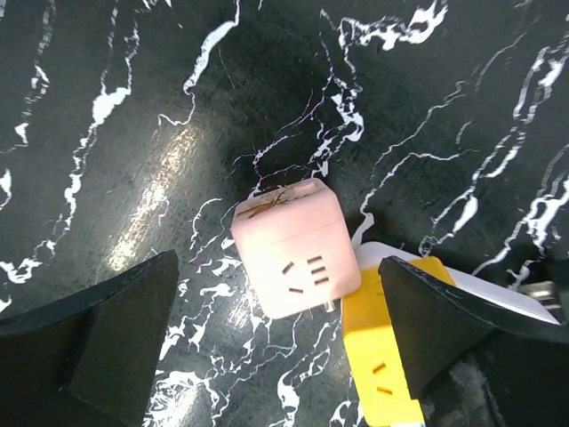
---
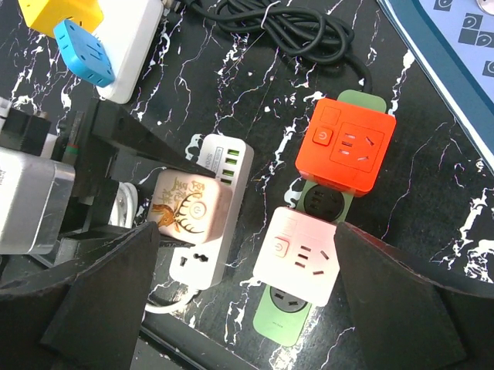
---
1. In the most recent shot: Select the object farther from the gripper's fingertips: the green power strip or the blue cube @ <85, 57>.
the blue cube
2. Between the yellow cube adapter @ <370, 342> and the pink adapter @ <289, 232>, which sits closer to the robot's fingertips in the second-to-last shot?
the pink adapter
